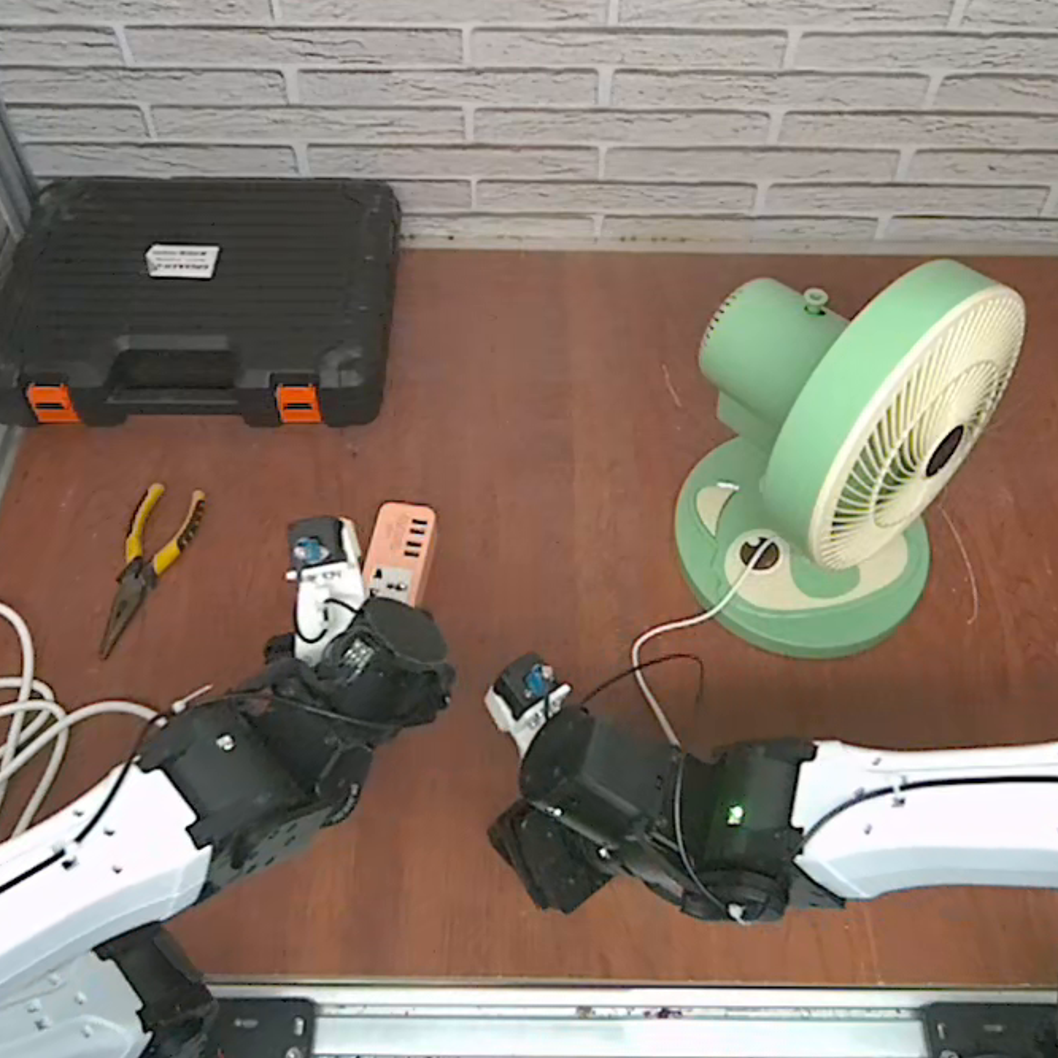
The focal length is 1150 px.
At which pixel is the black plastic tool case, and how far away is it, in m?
(262, 296), 1.103 m
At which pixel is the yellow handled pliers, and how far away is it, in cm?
(139, 571), 97.7 cm
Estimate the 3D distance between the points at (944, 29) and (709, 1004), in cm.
84.1
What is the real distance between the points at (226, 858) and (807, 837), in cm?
28.6
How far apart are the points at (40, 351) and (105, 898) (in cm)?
63.8
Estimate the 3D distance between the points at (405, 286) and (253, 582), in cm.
36.2
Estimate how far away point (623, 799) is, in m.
0.610
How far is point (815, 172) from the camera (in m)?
1.199
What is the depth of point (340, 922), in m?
0.815
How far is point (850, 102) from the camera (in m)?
1.125
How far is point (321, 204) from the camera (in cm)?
117.1
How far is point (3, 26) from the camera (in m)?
1.059
